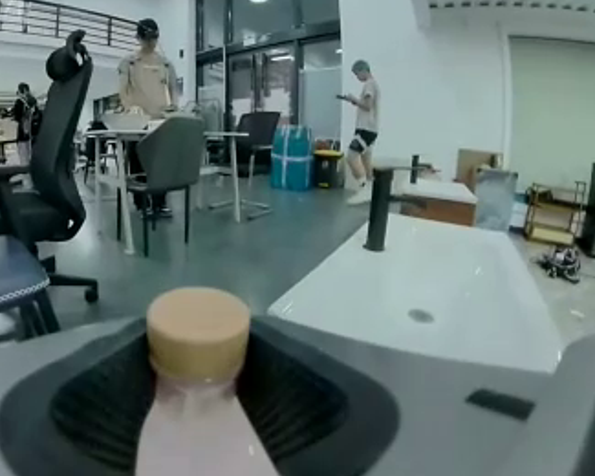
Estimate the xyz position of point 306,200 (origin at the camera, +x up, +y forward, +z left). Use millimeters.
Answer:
(412, 3164, -109)

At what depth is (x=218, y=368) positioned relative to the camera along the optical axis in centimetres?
8.6

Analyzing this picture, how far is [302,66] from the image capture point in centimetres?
411.5

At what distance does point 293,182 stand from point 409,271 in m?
3.215

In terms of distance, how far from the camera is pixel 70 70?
63.5 cm

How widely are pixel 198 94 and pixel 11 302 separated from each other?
5.676 m

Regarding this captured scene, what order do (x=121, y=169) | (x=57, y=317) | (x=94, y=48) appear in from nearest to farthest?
1. (x=57, y=317)
2. (x=121, y=169)
3. (x=94, y=48)

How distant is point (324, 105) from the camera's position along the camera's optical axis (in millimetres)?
4199

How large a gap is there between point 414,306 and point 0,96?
18.310 feet

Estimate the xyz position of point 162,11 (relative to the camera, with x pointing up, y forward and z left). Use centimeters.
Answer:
(484.9, 416.5, 252.6)

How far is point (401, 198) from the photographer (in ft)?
1.884

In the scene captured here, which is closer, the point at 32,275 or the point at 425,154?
the point at 32,275

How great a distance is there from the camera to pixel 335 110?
13.685 feet

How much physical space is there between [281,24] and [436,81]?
8.660 ft

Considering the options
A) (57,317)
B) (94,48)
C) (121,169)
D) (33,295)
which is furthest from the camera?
(94,48)

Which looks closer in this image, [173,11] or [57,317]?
[57,317]

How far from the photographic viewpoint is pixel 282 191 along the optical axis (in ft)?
11.441

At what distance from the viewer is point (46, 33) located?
100.43 inches

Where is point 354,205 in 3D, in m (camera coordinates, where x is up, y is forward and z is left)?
(0.333, 3.117, -0.616)

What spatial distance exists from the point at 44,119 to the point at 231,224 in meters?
1.534

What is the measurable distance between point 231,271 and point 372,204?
97.6 cm

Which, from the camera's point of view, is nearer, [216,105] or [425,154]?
[425,154]

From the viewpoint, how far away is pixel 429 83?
3349 millimetres
